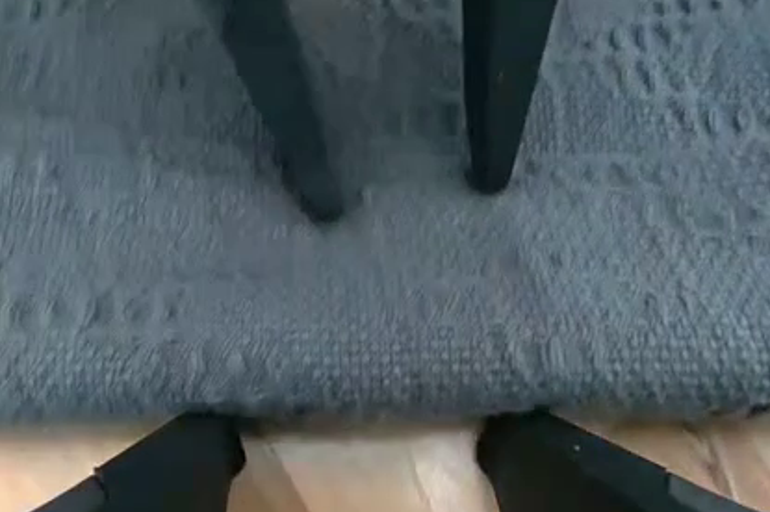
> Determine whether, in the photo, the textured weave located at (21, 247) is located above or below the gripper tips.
In the photo, the textured weave located at (21, 247) is above the gripper tips.
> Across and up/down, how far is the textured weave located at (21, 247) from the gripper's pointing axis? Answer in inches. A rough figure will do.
Move the gripper 3 in left and 1 in up.
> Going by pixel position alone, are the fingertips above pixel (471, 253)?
No.
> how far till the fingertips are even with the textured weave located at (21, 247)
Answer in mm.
Around 22 mm to go.
